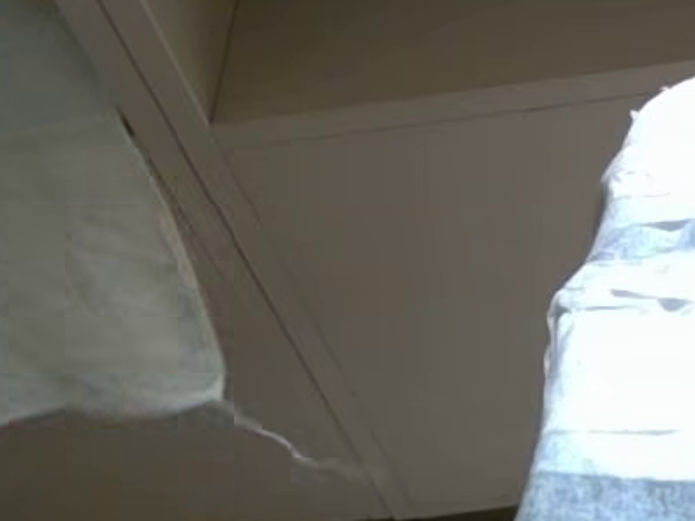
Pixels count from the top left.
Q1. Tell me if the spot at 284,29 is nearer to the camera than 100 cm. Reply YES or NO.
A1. YES

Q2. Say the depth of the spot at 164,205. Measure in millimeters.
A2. ~481 mm

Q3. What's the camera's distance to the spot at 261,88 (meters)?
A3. ~0.451 m

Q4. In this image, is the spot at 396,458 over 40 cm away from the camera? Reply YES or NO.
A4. YES

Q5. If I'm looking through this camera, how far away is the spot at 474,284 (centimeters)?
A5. ~50.1 cm

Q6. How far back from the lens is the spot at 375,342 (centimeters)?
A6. ~54.4 cm

